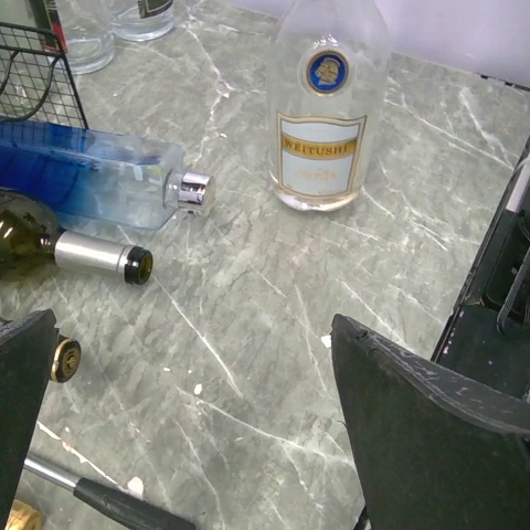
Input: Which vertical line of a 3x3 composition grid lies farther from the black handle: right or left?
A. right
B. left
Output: A
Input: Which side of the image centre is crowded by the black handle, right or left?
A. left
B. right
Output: A
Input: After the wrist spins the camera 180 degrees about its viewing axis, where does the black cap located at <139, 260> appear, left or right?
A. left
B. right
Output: B
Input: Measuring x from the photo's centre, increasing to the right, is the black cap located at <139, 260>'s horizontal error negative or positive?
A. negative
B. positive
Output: A
